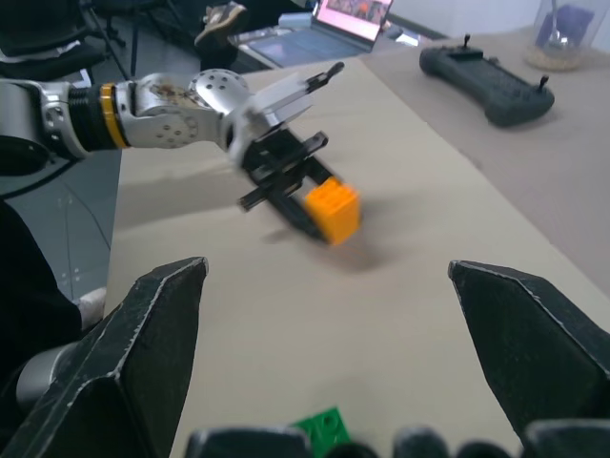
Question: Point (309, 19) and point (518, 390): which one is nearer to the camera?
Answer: point (518, 390)

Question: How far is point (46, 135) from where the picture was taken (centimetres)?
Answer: ~33.0 centimeters

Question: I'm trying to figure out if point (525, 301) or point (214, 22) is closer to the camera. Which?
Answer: point (525, 301)

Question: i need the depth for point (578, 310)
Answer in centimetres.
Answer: ~6.7 centimeters

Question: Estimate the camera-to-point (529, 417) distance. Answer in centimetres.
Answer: ~7.2 centimeters

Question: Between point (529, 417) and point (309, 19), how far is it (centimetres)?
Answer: ~135.3 centimeters

